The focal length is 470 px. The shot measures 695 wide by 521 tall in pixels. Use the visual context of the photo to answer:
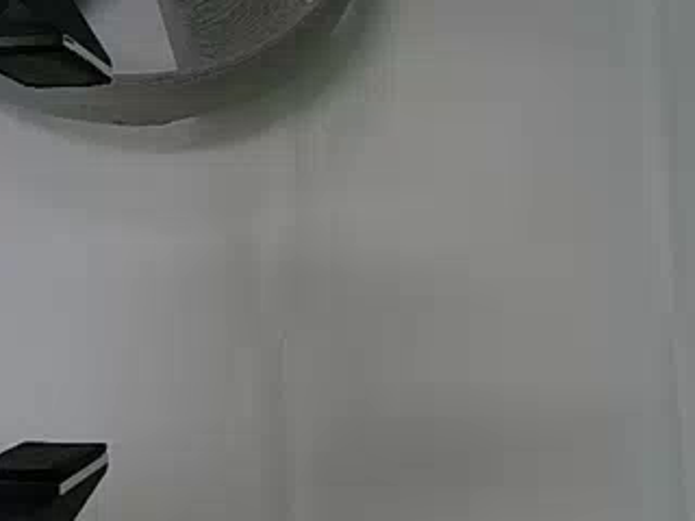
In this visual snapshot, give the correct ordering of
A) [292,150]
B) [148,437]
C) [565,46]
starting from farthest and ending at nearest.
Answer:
1. [565,46]
2. [292,150]
3. [148,437]

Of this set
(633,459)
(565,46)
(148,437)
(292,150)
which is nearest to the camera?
(148,437)

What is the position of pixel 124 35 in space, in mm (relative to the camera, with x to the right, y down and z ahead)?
(-130, -131, 270)

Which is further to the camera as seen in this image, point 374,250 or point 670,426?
point 670,426

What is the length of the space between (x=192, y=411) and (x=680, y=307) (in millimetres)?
343

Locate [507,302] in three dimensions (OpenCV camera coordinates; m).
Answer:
(0.105, 0.028, 0.310)

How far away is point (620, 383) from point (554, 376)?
0.052 m

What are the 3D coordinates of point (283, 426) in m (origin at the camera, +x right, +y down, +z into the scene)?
(-0.037, 0.095, 0.267)

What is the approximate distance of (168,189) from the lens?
0.881 ft

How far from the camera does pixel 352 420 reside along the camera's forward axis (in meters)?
0.277

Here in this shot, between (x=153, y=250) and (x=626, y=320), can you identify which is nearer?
(x=153, y=250)

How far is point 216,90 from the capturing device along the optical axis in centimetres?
24.2

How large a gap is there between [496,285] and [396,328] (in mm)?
75

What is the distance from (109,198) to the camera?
10.23 inches

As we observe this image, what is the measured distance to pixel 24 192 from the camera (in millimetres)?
249

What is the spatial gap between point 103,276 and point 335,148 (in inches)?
6.12

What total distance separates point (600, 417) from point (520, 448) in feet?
0.209

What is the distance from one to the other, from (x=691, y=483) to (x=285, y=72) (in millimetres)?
394

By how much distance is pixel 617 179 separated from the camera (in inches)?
13.45

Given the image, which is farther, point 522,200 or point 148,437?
point 522,200

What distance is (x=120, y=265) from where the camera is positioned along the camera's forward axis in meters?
0.257

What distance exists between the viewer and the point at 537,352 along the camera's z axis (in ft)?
1.019

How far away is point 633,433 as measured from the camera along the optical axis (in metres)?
0.320
